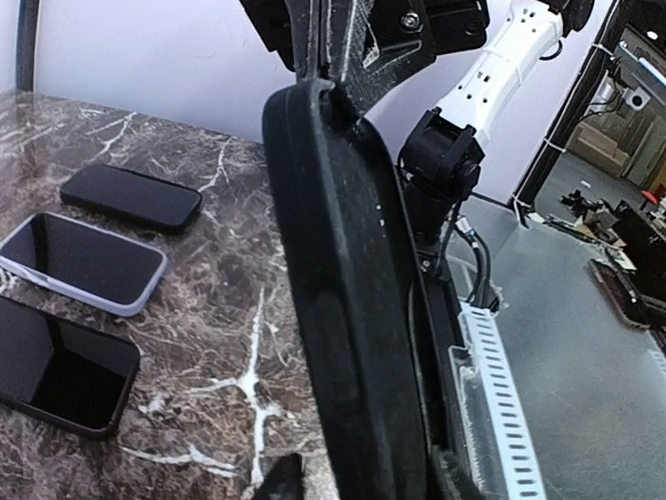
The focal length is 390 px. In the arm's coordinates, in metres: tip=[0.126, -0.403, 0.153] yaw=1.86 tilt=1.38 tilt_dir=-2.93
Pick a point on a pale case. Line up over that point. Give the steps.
Pale case: at (81, 260)
Going straight down, the gripper lands at: (366, 470)
Error right in the picture ≈ -0.198 m
Error up in the picture ≈ 0.176 m
Picture right, in the arm's axes = (cos(yaw), sin(yaw)) = (cos(1.86), sin(1.86)) = (-0.285, 0.958)
Picture up, in the arm's axes = (-sin(yaw), cos(yaw)) = (-0.958, -0.285)
Move = error right × picture right + error up × picture up = -0.198 × (-0.285, 0.958) + 0.176 × (-0.958, -0.285) = (-0.112, -0.240) m
New position = tip + move = (0.126, -0.403) + (-0.112, -0.240) = (0.014, -0.643) m
Length of the move = √((-0.112)² + (-0.240)²) = 0.265 m
Lined up before moving (within 0.02 m)? 0.265 ≥ 0.02, so no
